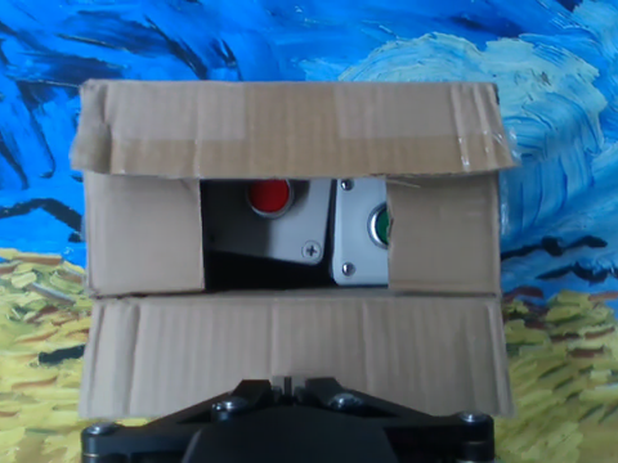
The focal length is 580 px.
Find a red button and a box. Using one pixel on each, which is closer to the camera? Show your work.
Red button: at (271, 192), depth ≈ 33.5 cm
Box: at (404, 338), depth ≈ 27.5 cm
Depths: 27.5 < 33.5
Closer: box
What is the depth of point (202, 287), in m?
0.283
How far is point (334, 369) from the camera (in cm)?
26.7
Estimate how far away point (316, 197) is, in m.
0.346
